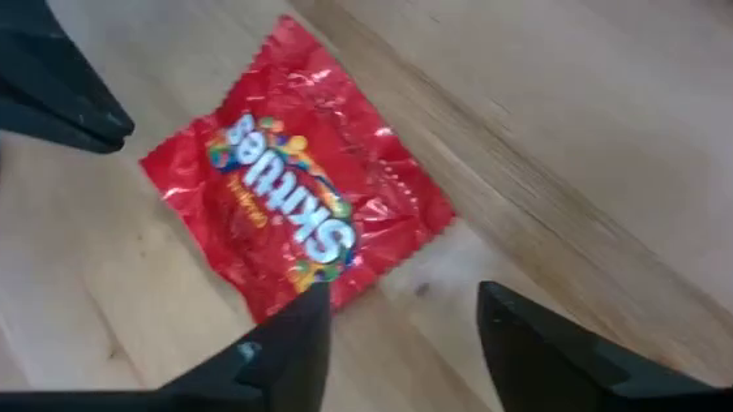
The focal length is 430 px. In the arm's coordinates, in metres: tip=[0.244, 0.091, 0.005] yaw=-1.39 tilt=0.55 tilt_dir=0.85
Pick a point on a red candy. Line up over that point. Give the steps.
Red candy: at (296, 188)
Going straight down, the gripper lands at: (428, 300)
Offset right in the image ≈ -0.040 m
Offset up in the image ≈ 0.034 m
Image right, in the arm's axes = (cos(yaw), sin(yaw)) = (cos(-1.39), sin(-1.39)) = (0.180, -0.984)
Image up, in the arm's axes = (-sin(yaw), cos(yaw)) = (0.984, 0.180)
Move = offset right · image right + offset up · image up = -0.040 · (0.180, -0.984) + 0.034 · (0.984, 0.180) = (0.026, 0.045) m
Goal = tip + move = (0.244, 0.091) + (0.026, 0.045) = (0.270, 0.136) m
Length of the move = √(0.026² + 0.045²) = 0.052 m
Already lined up (within 0.02 m)? 0.052 ≥ 0.02, so no
